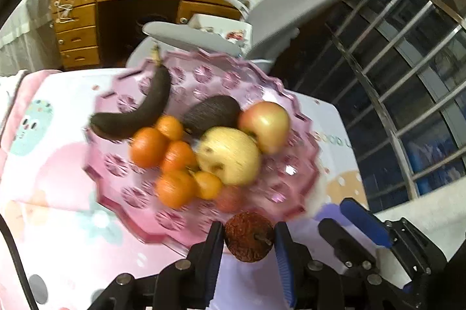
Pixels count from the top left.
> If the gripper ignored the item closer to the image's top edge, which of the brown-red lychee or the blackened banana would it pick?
The brown-red lychee
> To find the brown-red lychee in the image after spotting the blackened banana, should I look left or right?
Right
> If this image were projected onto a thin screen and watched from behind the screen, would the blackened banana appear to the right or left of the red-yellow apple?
Right
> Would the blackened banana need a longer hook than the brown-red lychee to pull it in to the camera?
Yes
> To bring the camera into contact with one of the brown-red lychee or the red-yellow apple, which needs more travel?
The red-yellow apple
